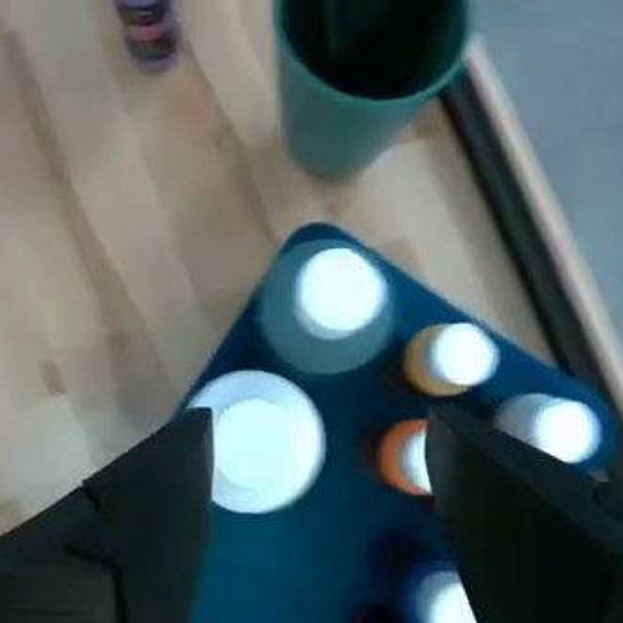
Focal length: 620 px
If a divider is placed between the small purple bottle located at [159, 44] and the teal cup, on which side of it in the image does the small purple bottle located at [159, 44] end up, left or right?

Left.

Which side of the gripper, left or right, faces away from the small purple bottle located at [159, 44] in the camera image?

Right.

